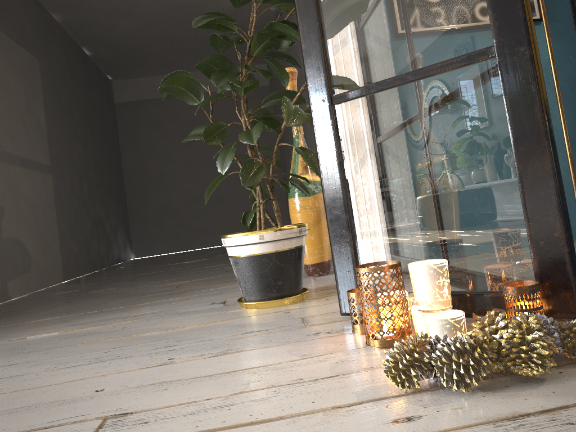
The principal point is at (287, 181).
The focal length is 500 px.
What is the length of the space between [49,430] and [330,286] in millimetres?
1425

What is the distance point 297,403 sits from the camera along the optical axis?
89cm

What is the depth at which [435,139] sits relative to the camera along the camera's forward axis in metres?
1.32

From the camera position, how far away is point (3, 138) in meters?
4.06

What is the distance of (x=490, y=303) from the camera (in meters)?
1.23

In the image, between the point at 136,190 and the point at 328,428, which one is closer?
the point at 328,428

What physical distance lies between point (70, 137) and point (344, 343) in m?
5.33

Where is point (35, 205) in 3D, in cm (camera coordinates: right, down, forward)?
(-229, 21, 452)

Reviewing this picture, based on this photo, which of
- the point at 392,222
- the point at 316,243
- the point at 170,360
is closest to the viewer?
the point at 170,360

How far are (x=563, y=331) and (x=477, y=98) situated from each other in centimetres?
59

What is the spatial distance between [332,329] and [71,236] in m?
4.64

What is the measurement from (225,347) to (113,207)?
6.44 m

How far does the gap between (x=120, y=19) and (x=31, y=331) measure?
4.82 metres

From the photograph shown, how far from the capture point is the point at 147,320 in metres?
2.00

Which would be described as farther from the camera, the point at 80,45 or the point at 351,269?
the point at 80,45

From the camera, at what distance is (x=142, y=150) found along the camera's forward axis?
8336 millimetres

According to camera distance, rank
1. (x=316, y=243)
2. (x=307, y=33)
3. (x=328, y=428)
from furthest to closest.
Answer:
(x=316, y=243) → (x=307, y=33) → (x=328, y=428)

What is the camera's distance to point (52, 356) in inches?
62.2

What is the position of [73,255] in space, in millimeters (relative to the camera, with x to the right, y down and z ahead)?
(-2300, 786, 5349)

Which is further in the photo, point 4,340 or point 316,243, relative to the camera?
point 316,243

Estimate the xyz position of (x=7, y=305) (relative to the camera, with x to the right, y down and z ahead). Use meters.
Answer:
(-1.95, 0.85, 3.45)

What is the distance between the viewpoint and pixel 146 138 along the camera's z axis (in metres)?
8.37

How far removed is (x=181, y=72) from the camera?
7.36 ft
